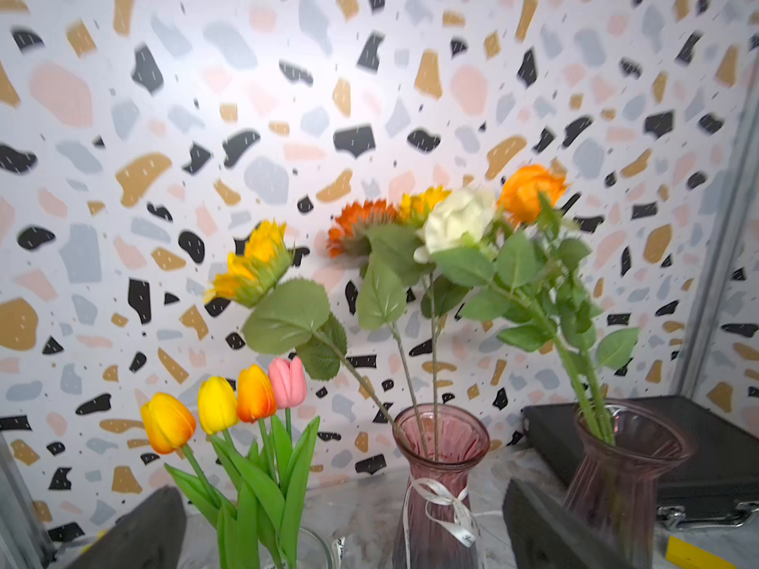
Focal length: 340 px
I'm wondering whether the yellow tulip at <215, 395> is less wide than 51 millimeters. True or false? true
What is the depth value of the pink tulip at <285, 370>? approximately 291 millimeters
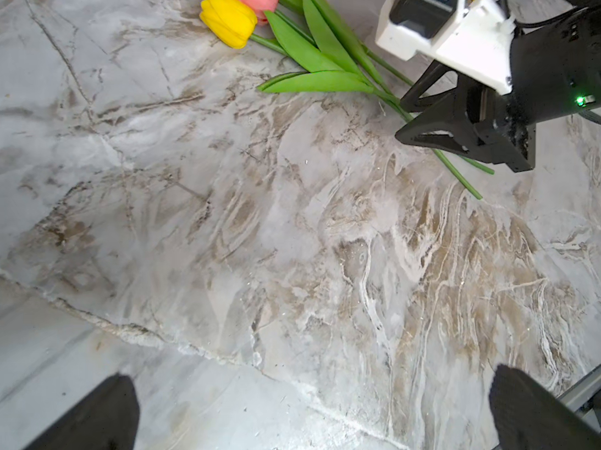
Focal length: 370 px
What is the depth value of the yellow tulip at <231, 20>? approximately 296 millimeters
